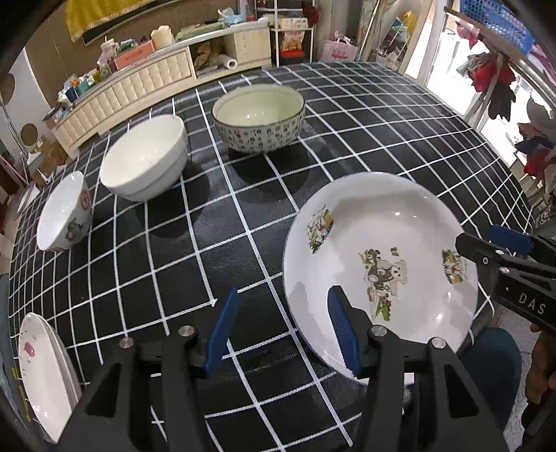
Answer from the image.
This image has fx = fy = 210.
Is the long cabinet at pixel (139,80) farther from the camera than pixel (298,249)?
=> Yes
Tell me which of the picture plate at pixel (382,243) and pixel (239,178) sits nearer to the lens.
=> picture plate at pixel (382,243)
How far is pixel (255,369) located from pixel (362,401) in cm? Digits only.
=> 9.2
